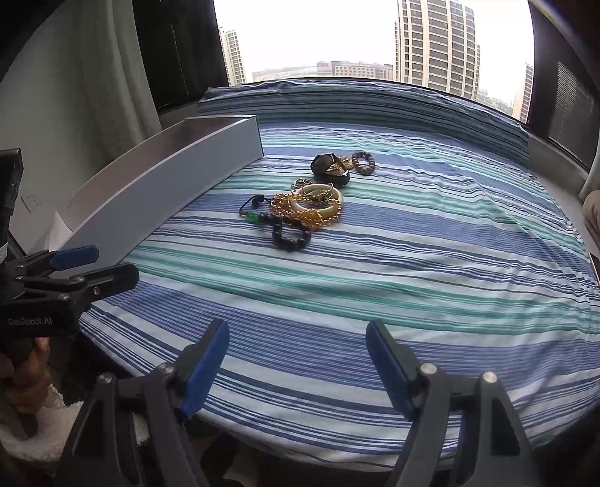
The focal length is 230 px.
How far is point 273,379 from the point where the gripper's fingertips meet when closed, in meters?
0.095

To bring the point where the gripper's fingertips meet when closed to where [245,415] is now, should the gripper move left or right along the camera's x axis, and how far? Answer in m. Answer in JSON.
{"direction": "left", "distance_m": 0.046}

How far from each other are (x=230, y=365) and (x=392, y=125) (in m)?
0.717

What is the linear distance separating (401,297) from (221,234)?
0.822 feet

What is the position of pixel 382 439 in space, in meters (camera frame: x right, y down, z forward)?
(0.071, 0.151, 0.138)

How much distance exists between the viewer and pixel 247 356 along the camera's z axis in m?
0.203

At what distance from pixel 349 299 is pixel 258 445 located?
0.566 feet

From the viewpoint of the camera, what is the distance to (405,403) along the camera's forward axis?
0.065 meters

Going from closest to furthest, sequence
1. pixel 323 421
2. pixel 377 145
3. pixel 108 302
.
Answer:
pixel 323 421 < pixel 108 302 < pixel 377 145

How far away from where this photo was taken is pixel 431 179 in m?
0.369

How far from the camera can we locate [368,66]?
1.904ft

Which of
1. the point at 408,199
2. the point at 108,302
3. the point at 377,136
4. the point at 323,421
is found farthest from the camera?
the point at 377,136

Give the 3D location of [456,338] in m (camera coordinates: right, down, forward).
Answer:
(0.164, 0.082, 0.185)

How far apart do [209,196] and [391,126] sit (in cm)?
55.6

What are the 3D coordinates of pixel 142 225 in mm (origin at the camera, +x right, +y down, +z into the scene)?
(-261, -56, 323)

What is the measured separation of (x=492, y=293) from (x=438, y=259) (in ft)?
0.289

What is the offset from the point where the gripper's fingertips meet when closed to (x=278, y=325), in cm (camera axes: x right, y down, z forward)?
(-2.0, 3.0, 9.3)

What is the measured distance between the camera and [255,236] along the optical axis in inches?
12.14

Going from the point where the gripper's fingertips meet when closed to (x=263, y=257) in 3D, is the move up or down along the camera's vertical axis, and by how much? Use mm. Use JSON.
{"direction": "up", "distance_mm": 38}

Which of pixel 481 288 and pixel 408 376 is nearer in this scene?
pixel 408 376

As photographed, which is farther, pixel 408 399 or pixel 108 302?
pixel 108 302

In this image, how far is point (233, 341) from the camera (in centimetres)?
21.5

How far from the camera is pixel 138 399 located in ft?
0.188

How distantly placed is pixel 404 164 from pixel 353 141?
149mm

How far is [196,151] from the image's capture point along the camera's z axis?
344 mm

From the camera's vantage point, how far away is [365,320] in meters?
0.216

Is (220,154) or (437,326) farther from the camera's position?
(220,154)
